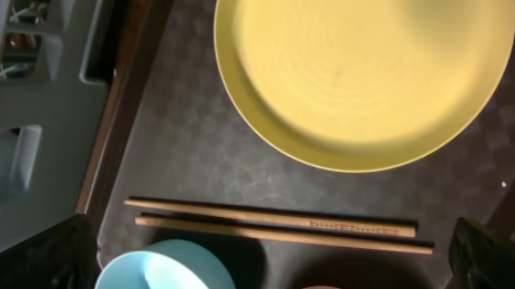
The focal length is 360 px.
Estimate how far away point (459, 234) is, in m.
0.09
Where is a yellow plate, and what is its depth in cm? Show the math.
Location: (366, 10)
Endpoints: (215, 44), (511, 44)
Size in the image = 511 − 215 = 296 px
Real size ≈ 18.5 cm
Distance from the camera = focal length × real size ÷ size in the image = 360 × 18.5 ÷ 296 = 22.5 cm
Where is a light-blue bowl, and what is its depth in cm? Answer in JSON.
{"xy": [166, 279], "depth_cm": 31.9}
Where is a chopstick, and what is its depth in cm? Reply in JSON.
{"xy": [225, 212], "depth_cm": 29.1}
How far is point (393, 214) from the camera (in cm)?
25.2
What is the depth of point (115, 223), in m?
0.33
